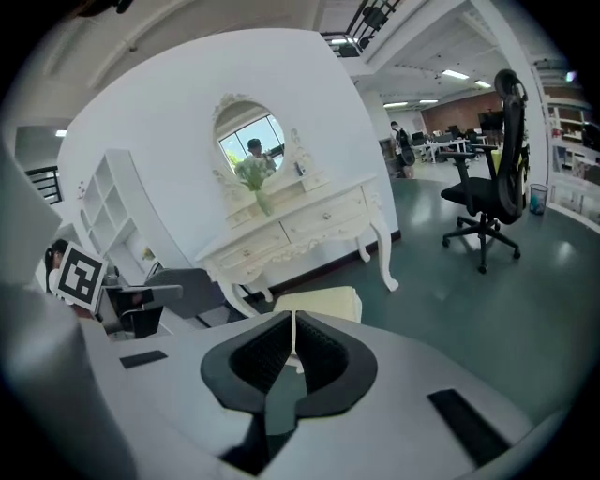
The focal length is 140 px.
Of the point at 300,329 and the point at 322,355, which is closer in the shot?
the point at 322,355

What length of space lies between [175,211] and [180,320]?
2.687 ft

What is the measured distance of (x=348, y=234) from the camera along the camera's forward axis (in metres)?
0.650

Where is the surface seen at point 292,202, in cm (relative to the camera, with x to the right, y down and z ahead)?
(-3.0, -20.3, 72.3)

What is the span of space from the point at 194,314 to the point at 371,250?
4.949 feet

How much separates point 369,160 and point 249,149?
2.806 ft

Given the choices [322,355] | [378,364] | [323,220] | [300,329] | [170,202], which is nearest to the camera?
[378,364]

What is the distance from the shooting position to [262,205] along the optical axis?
622 millimetres

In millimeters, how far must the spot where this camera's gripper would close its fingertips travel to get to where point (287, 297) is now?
574

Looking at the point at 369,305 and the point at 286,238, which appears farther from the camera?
the point at 369,305

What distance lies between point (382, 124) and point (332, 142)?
12.585ft

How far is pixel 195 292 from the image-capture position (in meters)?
0.689

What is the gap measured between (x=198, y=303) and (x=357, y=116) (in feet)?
5.399

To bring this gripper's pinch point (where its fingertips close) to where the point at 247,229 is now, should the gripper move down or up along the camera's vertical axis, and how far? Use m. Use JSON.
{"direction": "up", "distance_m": 0.108}

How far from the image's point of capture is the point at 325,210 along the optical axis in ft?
1.972

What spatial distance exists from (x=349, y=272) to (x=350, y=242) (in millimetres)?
261

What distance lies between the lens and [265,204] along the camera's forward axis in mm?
620

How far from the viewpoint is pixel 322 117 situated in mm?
764

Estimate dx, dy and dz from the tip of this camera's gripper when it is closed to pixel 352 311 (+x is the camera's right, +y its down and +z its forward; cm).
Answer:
(19.8, 20.1, 35.3)

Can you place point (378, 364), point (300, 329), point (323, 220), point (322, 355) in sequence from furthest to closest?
point (323, 220)
point (300, 329)
point (322, 355)
point (378, 364)

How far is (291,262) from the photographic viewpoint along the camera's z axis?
47.10 inches

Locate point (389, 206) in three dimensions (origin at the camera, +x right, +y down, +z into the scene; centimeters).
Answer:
(77.0, -29.0, 106.7)

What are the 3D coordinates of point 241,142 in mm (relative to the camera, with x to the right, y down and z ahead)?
(-380, -650, 795)

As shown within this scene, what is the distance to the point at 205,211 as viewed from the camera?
924 millimetres

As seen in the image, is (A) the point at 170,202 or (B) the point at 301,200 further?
(A) the point at 170,202

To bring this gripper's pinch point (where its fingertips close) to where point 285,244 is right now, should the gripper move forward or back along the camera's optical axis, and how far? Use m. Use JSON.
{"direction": "forward", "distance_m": 0.562}

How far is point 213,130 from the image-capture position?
27.90 inches
